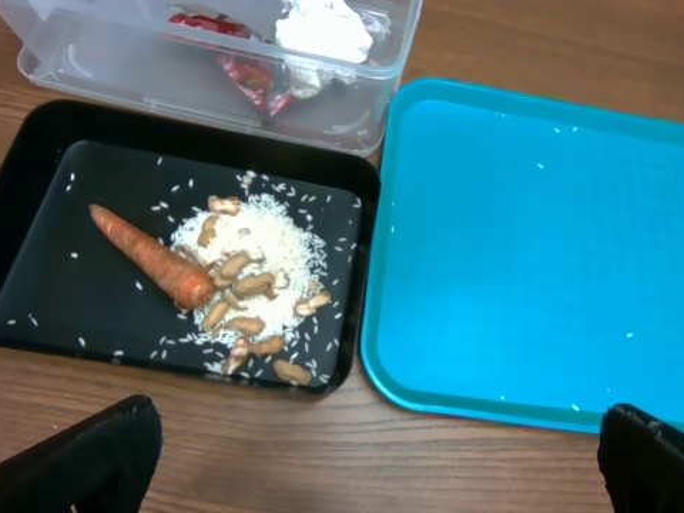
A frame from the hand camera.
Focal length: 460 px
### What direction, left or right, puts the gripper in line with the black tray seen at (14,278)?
left

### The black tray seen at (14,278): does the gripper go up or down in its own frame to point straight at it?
down

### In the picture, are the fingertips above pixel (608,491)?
yes

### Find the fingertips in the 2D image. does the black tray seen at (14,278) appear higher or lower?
higher

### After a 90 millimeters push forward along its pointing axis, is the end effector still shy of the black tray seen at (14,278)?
yes

